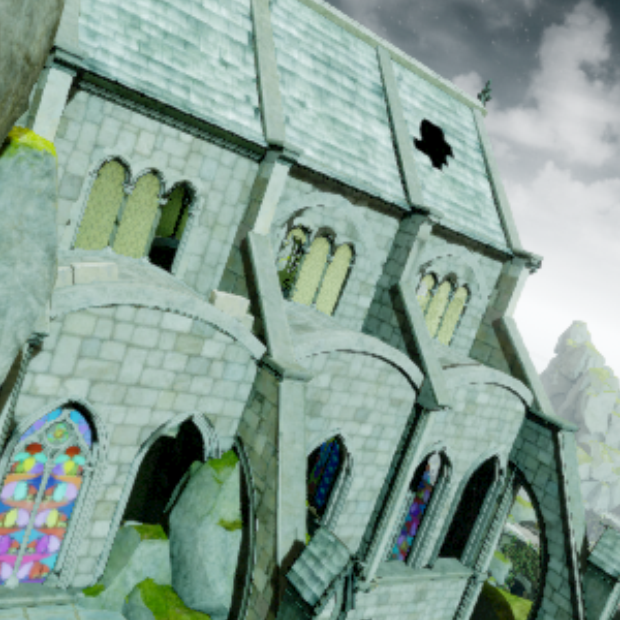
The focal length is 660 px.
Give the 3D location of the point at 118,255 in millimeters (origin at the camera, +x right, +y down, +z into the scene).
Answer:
(-4876, -1409, 16967)

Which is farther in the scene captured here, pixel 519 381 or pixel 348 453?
pixel 519 381

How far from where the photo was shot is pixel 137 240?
88.8 feet

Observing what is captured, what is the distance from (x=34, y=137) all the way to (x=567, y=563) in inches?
792

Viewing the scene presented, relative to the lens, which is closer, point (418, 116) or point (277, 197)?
point (277, 197)

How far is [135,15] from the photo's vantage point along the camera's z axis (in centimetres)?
1727

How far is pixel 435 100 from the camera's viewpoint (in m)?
26.6

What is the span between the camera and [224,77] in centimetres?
1856

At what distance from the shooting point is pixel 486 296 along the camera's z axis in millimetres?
25629

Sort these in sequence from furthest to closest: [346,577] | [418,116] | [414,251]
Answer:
1. [418,116]
2. [414,251]
3. [346,577]

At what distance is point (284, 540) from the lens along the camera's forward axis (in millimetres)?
14441

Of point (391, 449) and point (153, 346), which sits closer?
point (153, 346)

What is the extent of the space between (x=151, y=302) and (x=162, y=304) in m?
0.24

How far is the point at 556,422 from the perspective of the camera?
22359 millimetres

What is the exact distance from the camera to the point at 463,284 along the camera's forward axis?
2483cm

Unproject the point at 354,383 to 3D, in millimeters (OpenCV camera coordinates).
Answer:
(1250, 2036, 18430)

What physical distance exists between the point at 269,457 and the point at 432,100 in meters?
17.3

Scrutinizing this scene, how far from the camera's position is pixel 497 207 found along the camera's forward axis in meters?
26.4

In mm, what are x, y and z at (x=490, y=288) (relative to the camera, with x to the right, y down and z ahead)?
(7056, -858, 25657)

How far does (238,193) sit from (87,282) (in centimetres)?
564

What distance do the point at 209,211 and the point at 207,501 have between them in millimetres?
7599

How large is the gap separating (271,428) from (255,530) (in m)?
2.30

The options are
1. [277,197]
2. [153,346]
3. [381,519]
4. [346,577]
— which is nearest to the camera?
[346,577]
